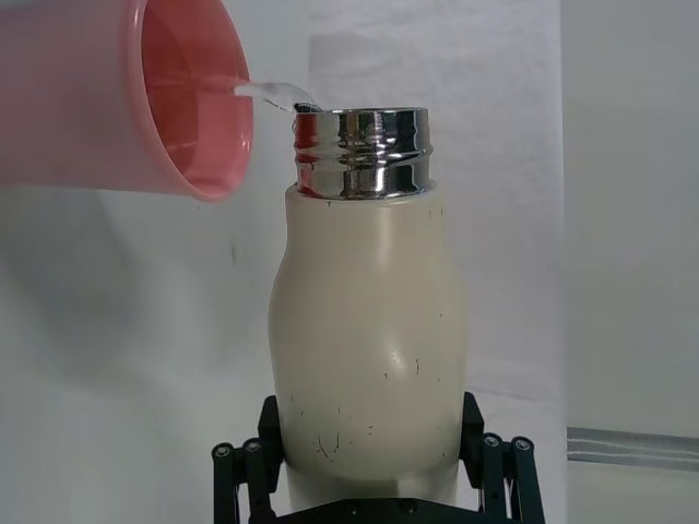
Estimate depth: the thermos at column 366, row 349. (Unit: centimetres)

12.0 centimetres

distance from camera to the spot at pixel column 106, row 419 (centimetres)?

20.2 centimetres

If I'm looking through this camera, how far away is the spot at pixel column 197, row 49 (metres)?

0.148 metres

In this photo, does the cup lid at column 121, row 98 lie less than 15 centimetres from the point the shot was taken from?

Yes

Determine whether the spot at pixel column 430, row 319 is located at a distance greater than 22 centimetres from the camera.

No

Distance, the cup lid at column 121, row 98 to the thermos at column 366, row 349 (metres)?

0.090 metres

